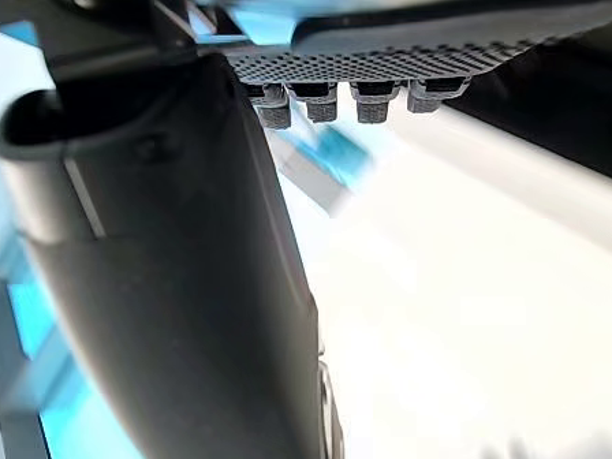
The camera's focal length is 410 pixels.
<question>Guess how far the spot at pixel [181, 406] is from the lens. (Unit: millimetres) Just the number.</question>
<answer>68</answer>
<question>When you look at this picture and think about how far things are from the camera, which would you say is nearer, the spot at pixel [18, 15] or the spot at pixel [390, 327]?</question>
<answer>spot at pixel [18, 15]</answer>
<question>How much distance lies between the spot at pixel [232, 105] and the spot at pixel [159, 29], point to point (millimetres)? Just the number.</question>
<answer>13</answer>
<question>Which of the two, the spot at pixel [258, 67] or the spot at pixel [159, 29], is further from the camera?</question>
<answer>spot at pixel [258, 67]</answer>
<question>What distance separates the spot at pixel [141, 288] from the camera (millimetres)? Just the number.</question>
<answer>57</answer>
